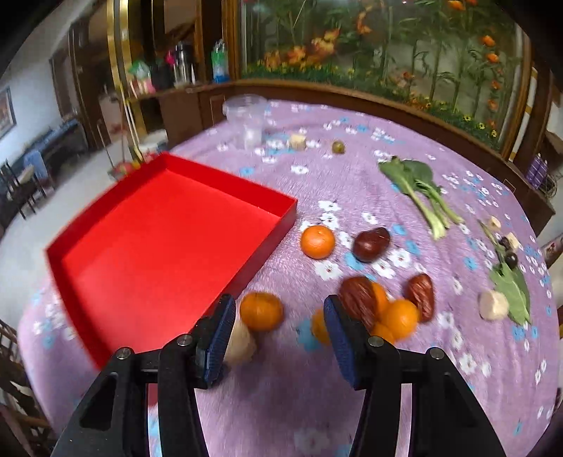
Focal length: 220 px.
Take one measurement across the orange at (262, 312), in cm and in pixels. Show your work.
Real size ~ 3.0 cm
Edge pixels: (262, 291), (262, 332)
Size in the image = 332 - 291 = 41 px
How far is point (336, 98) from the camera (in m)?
0.974
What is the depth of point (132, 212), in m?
0.237
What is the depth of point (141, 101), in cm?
132.5
